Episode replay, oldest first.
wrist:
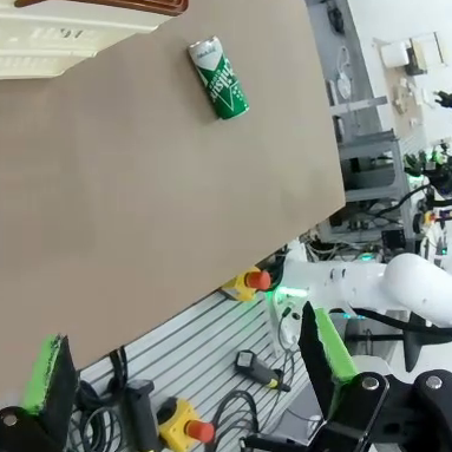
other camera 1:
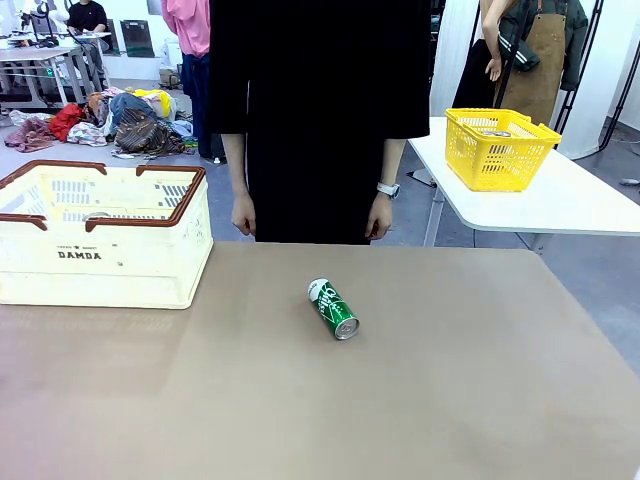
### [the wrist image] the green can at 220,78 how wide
6.2 cm.

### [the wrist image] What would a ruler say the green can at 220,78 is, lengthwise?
14.9 cm.

